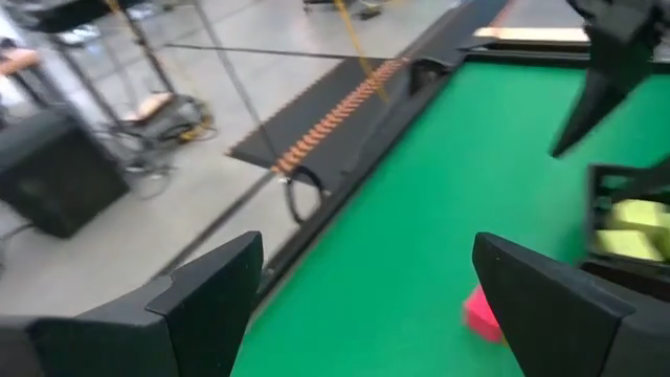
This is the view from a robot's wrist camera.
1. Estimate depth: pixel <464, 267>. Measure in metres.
Roughly 0.327m
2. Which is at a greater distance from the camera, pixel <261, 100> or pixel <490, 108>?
Pixel <261, 100>
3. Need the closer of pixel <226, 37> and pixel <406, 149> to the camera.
Pixel <406, 149>
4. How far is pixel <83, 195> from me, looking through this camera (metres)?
Roughly 1.995m
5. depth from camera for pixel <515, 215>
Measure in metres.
Roughly 0.359m
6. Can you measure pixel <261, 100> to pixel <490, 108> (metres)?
Roughly 2.385m
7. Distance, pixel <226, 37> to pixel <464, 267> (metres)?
Roughly 4.499m
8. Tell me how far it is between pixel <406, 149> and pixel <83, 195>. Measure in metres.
Roughly 2.212m
